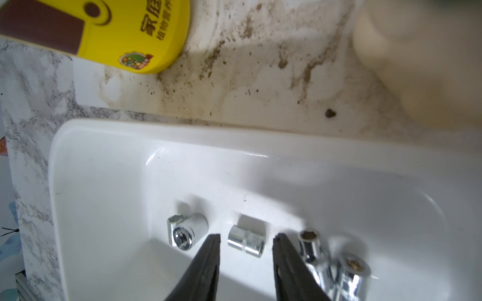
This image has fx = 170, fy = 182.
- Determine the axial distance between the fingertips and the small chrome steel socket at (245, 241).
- 2.2 cm
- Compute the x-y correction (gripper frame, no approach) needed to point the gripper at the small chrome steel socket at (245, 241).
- Right: 0.2 cm, down: 2.6 cm
